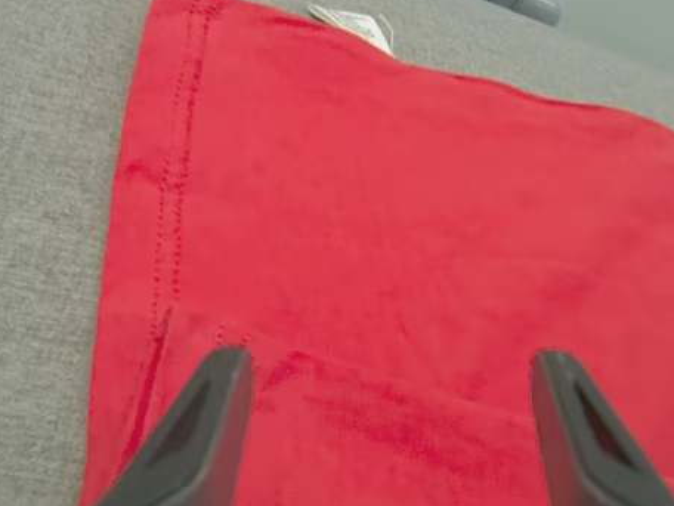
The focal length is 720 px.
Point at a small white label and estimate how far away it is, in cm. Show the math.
Position in the image: (340, 18)
Edges: (318, 4), (390, 40)
Apparent size = sqrt((390 - 318)^2 + (40 - 4)^2) = 80 px
Actual size: about 2.8 cm
Distance = focal length * actual size / apparent size = 720 * 2.8 / 80 = 25.2 cm
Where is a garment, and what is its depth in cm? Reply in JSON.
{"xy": [392, 221], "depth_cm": 21.0}
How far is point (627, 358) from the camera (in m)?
0.217
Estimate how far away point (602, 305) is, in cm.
22.5
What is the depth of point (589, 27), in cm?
64.4
